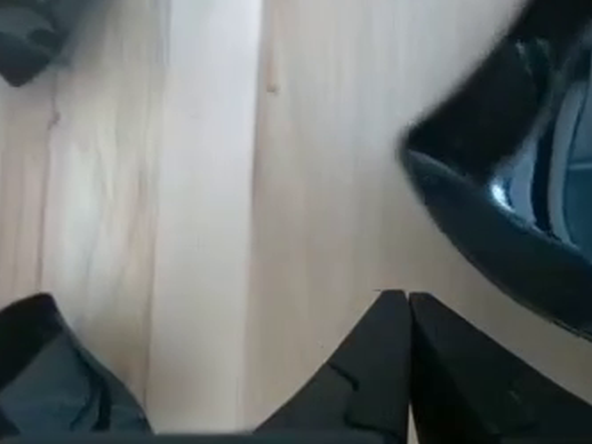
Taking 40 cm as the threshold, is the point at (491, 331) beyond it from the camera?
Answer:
No
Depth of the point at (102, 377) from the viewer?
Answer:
25.2 cm
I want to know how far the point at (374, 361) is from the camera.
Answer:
7.4 cm
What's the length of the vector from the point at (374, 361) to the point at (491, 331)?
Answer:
21.4 cm
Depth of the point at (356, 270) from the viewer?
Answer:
27.9 cm
